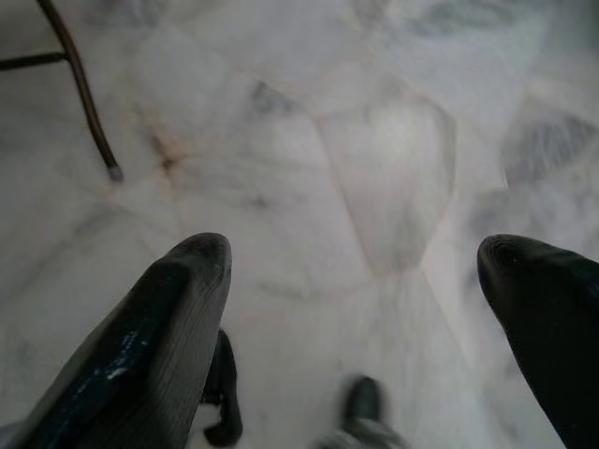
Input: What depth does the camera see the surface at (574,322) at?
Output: about 6.7 cm
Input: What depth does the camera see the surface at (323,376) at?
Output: about 64.5 cm
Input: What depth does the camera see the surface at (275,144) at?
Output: about 77.4 cm
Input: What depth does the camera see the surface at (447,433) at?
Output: about 61.4 cm
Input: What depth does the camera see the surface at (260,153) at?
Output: about 77.3 cm
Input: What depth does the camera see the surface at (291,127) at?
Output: about 78.1 cm
